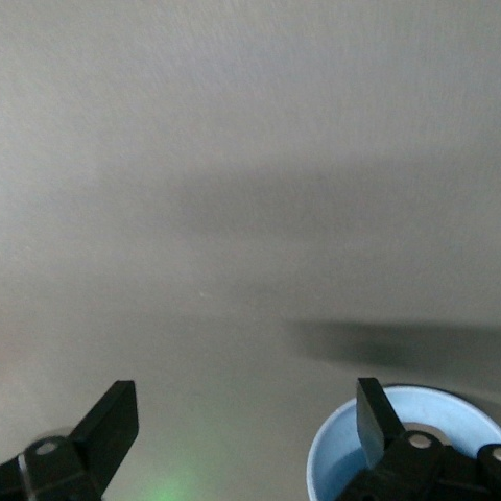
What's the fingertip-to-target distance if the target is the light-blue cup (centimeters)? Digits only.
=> 4.7
